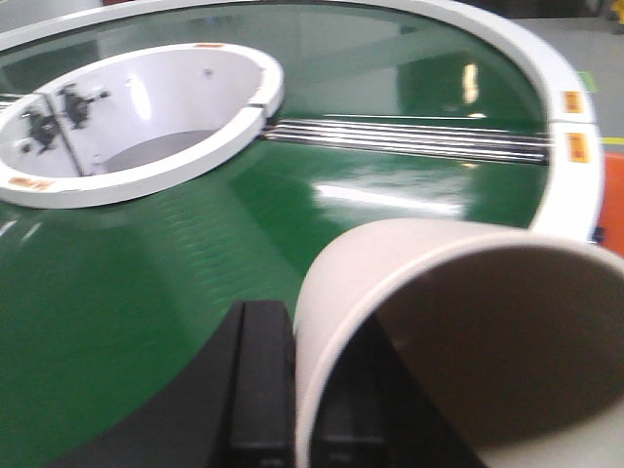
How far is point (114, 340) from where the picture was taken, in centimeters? 55.2 centimeters.
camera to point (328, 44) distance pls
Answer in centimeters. It's roughly 124.7 centimeters from the lens.
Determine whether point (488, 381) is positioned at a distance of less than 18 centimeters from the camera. yes
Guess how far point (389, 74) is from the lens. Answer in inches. Point (389, 74) sits about 41.6 inches away.
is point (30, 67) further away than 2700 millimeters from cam no
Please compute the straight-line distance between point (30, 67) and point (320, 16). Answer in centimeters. Straight line: 82.9 centimeters.
